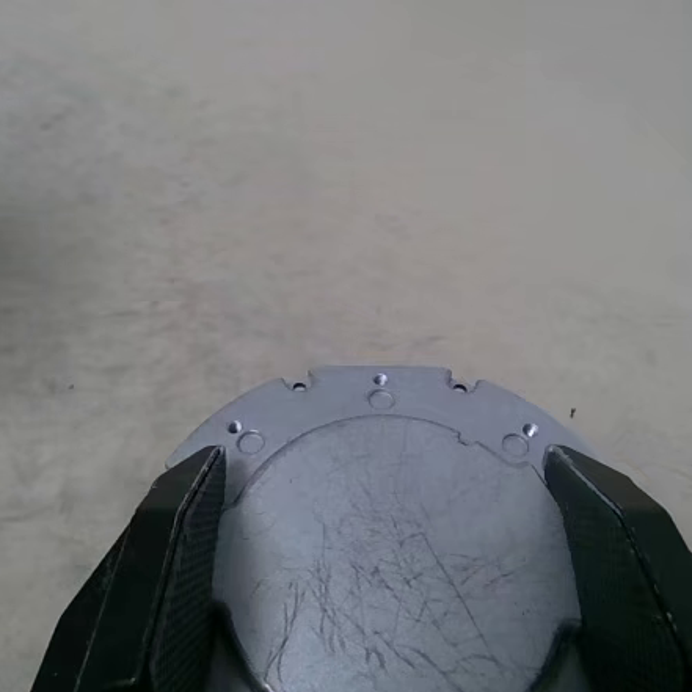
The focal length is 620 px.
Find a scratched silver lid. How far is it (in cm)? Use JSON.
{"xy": [396, 589], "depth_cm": 9.0}
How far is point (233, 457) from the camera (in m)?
0.107
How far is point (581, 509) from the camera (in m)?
0.091
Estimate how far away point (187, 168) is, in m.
0.188
